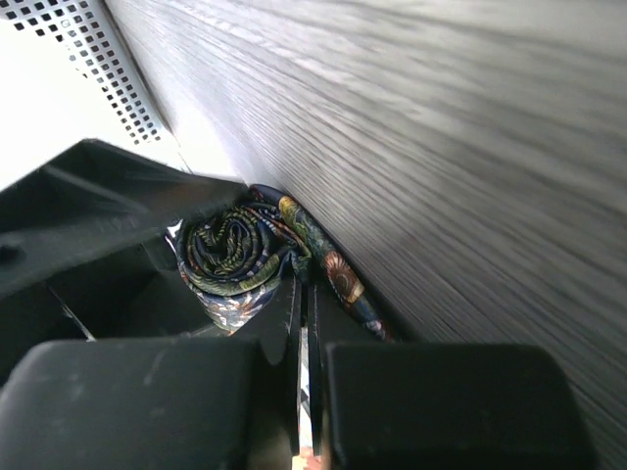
### Depth of point <135, 322> minus depth of point <202, 198>? Use a full sentence.
The depth of point <135, 322> minus the depth of point <202, 198> comes out to 0.046m.

### Can you tell how far point <191, 102> is from the camera? Use a full sentence.
Point <191, 102> is at a depth of 0.238m.

### Of the two, point <361, 189> and point <100, 300>, which is closest to the camera? Use a full sentence.
Between point <361, 189> and point <100, 300>, the one that comes first in depth is point <361, 189>.

### Can you tell me which is farther away, point <176, 146> or point <127, 231>? Use a full sentence.
For point <176, 146> versus point <127, 231>, the deeper object is point <176, 146>.

### How far do you reckon point <191, 102> is from point <135, 322>? Use a full sentence.
As the crow flies, point <191, 102> to point <135, 322> is 0.136m.

